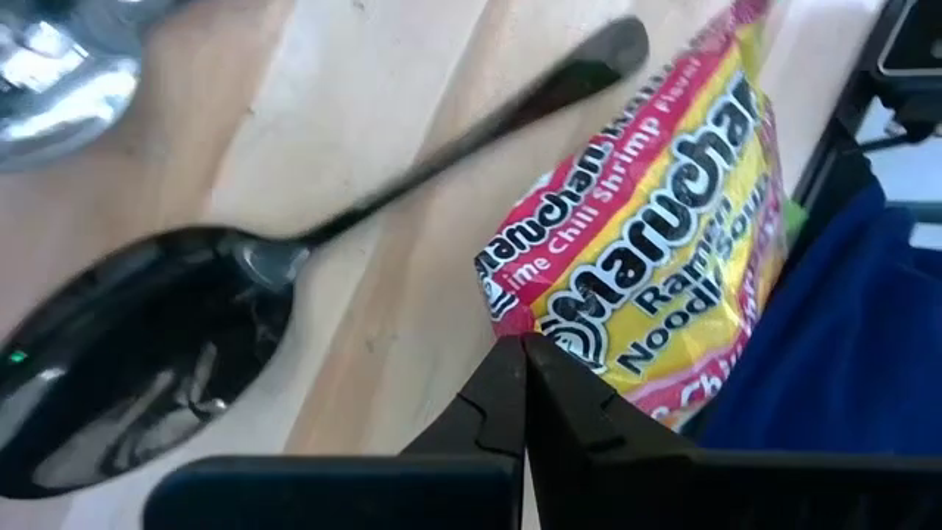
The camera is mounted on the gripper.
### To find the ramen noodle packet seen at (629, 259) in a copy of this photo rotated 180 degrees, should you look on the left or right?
Left

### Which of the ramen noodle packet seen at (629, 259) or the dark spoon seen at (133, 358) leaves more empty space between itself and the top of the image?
The dark spoon

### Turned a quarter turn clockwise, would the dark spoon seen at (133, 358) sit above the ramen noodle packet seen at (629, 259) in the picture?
Yes

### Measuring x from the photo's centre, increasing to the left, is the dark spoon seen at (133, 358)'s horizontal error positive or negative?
Positive

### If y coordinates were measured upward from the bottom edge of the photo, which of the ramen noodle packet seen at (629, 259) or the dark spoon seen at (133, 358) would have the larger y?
The ramen noodle packet

